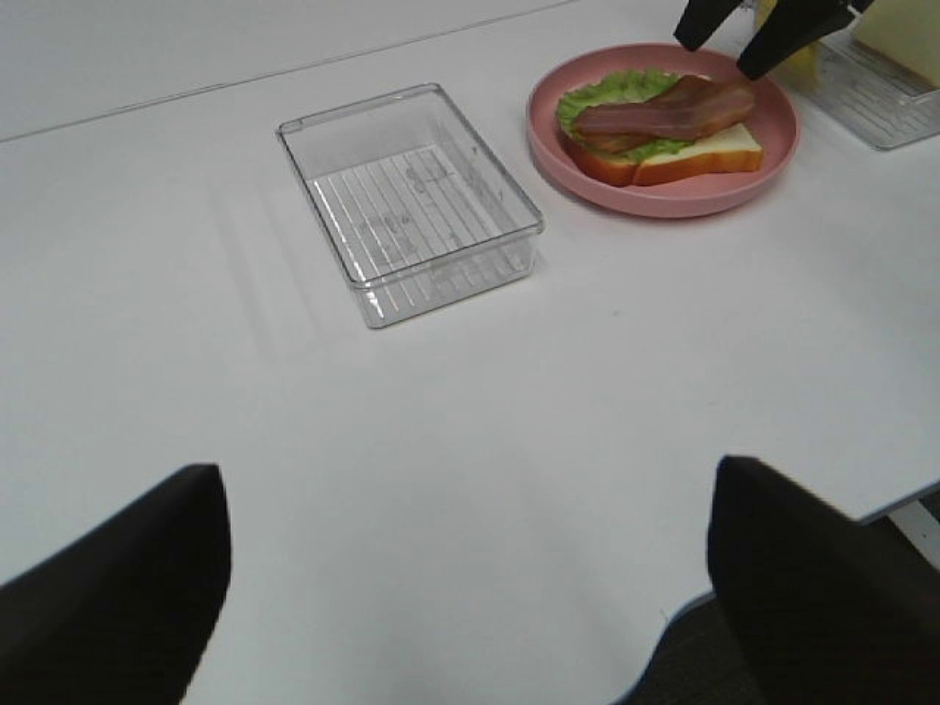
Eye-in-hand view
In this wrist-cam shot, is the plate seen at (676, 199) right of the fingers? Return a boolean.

true

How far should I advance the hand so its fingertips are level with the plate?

40.9 centimetres along the approach axis.

